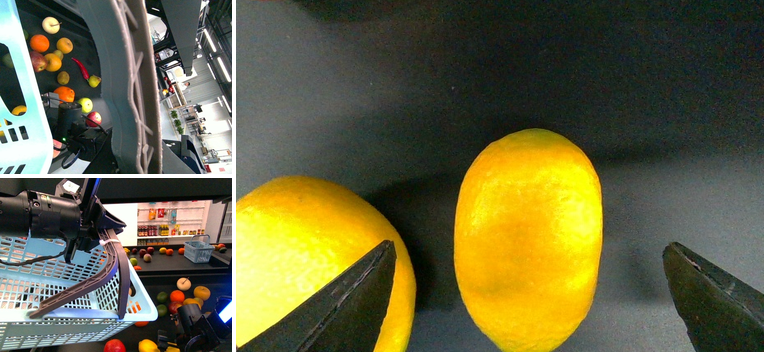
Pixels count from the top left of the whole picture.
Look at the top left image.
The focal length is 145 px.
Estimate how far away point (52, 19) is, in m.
0.707
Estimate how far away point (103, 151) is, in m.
0.066
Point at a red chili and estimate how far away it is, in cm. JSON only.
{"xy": [81, 68], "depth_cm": 86.5}
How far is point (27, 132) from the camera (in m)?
0.217
